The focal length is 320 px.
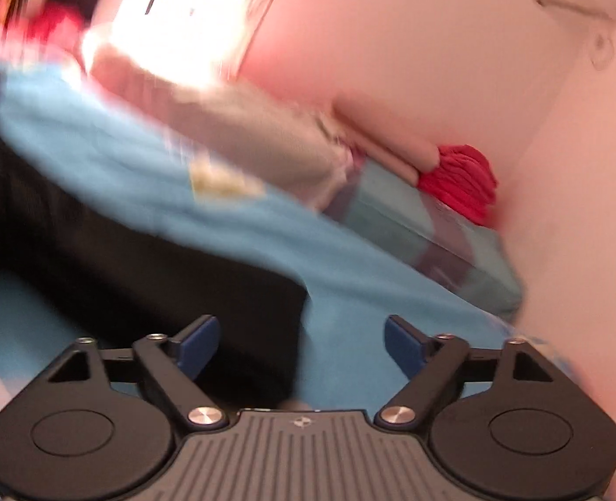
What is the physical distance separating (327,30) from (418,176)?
0.737 metres

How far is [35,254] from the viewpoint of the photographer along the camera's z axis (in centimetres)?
17.6

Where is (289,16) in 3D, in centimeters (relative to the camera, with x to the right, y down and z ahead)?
(-7.6, -103.5, 119.5)

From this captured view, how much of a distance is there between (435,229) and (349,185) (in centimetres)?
26.7

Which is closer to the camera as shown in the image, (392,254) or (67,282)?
(67,282)

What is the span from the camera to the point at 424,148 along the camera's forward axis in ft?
3.611

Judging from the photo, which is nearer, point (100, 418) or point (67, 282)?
point (100, 418)

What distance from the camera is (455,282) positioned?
0.850 m

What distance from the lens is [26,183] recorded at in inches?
8.77

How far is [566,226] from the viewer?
33.41 inches

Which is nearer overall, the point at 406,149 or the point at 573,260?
the point at 573,260

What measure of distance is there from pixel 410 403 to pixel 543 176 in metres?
1.419

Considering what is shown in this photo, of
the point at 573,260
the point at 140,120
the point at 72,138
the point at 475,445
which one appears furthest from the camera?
the point at 573,260

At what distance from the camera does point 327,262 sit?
0.361 m

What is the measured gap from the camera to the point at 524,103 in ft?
3.619

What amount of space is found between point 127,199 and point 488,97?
4.588ft

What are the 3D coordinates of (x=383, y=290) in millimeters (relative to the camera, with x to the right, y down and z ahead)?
(84, 45, 362)

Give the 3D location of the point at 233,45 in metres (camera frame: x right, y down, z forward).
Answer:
(-0.348, -0.963, 1.318)

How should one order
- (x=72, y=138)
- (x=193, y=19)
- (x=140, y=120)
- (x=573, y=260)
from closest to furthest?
1. (x=72, y=138)
2. (x=140, y=120)
3. (x=573, y=260)
4. (x=193, y=19)

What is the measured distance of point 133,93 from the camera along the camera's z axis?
80.2 cm

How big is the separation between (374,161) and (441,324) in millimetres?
829

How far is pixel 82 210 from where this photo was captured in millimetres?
242

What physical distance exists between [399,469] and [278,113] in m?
1.039
